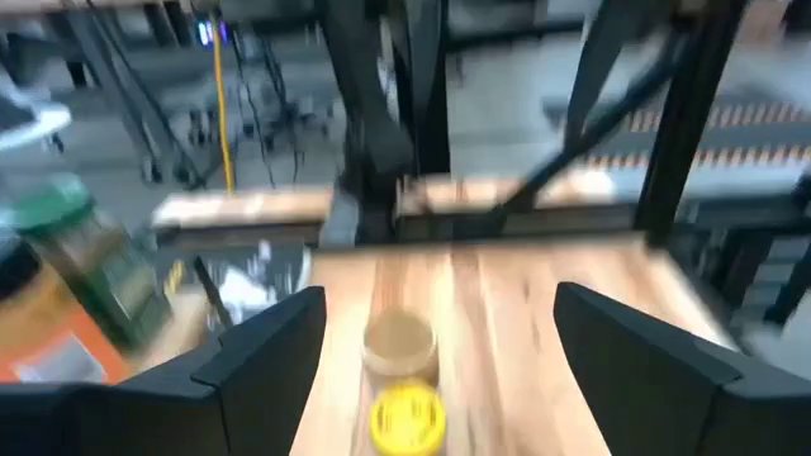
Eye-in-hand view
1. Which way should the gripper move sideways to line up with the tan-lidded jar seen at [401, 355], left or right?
left
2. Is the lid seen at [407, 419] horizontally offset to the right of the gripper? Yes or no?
no
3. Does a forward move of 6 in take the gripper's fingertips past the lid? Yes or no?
yes
